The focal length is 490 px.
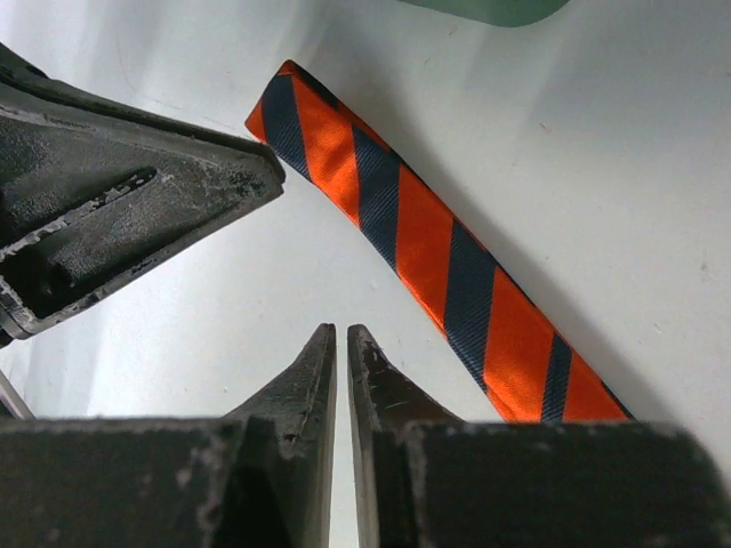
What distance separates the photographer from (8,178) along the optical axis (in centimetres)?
12.5

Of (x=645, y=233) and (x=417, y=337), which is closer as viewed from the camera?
(x=645, y=233)

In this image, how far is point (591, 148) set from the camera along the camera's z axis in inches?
7.04

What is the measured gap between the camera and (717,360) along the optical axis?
16.3 cm

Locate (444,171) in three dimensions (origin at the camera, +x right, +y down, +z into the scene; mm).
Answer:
(33, -43, 208)

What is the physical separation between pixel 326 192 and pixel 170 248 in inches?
3.76

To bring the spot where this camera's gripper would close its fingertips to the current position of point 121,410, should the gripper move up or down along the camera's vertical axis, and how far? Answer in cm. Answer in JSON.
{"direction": "down", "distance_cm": 8.0}

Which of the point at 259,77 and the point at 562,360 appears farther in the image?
the point at 259,77

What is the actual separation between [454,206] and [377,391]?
0.130m

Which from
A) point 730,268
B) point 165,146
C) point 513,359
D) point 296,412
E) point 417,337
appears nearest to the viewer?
point 296,412

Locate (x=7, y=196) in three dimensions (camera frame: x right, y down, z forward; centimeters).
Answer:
(-9.7, -2.1, 12.7)

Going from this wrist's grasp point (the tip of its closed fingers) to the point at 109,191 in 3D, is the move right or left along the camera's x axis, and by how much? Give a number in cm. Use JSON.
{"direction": "left", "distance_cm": 6.2}

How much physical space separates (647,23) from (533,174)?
0.059 meters

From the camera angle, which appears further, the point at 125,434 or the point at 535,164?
the point at 535,164

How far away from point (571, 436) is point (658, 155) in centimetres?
16.6

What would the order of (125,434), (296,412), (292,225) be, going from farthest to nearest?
(292,225), (296,412), (125,434)

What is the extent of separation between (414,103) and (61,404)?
1.217 feet

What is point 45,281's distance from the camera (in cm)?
13.6

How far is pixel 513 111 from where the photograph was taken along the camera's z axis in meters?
0.192

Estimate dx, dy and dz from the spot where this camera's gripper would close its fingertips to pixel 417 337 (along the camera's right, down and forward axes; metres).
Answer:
(0.031, 0.010, 0.070)

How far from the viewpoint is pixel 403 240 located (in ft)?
0.685

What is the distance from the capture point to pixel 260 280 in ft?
0.875

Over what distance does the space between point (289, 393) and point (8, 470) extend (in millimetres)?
61

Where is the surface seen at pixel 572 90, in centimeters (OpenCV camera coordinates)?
(7.5, -6.7, 18.1)

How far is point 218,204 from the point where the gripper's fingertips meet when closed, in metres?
0.052

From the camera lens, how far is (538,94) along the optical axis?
0.187 m

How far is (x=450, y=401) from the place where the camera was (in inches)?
8.35
